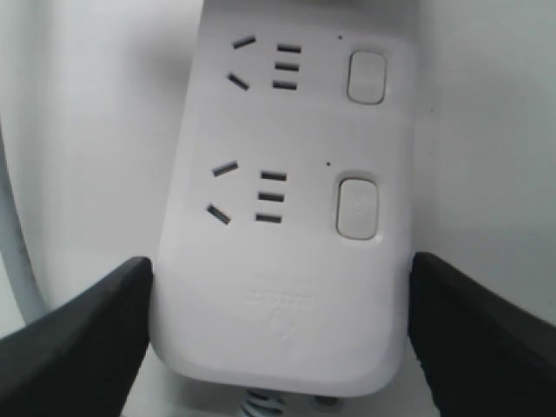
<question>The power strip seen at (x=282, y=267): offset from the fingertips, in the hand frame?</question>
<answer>0.0 centimetres right, then 1.1 centimetres up, then 0.0 centimetres forward</answer>
